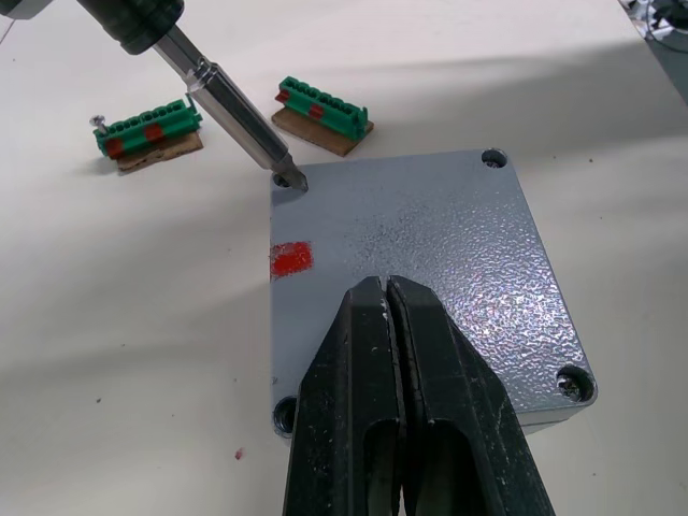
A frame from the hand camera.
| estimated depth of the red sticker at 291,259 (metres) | 0.106 |
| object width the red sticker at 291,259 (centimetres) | 1.1 |
